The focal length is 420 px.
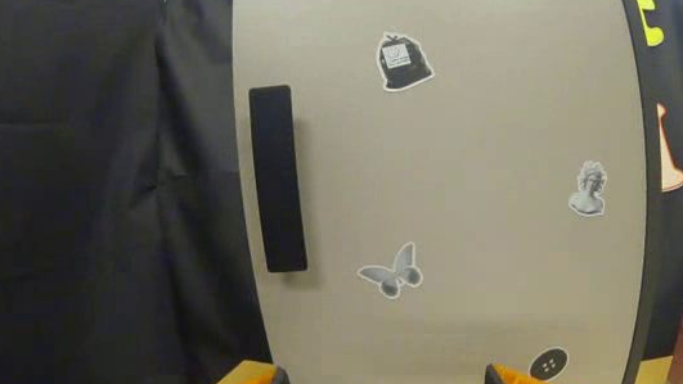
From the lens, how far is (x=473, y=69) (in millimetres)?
289

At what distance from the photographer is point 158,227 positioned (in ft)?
3.40

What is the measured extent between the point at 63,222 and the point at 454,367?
2.981 feet

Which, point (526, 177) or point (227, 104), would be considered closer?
point (526, 177)

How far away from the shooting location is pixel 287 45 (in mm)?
292

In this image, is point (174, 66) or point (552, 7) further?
point (174, 66)

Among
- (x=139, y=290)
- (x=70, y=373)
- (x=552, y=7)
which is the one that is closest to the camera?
(x=552, y=7)

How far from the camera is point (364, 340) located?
1.014 ft

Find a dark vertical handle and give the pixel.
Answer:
[277,177]

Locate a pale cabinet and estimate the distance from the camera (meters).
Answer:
(449, 154), 0.295 meters

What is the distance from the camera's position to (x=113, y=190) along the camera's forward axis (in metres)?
0.95

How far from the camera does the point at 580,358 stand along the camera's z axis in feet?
1.02

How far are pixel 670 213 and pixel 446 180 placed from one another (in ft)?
3.34

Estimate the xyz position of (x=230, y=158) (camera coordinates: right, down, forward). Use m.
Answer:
(-0.279, -0.095, 1.031)

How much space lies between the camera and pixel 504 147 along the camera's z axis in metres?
0.29

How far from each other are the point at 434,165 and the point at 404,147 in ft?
0.09

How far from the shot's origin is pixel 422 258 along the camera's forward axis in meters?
0.30

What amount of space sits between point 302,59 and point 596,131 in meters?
0.24

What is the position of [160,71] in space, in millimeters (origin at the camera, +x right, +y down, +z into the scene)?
(-533, -395, 1097)
